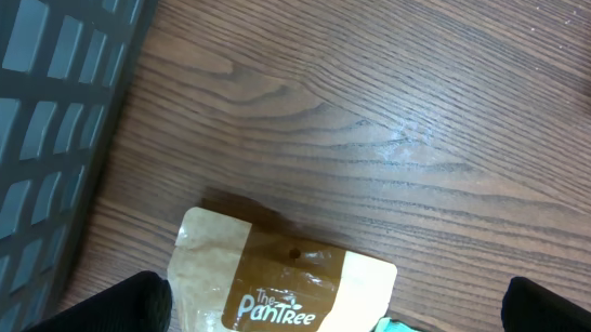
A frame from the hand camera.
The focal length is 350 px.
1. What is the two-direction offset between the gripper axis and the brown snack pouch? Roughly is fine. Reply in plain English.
It needs 3 cm to the left and 10 cm down.
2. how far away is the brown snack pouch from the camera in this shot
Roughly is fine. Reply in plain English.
That's 23 cm.
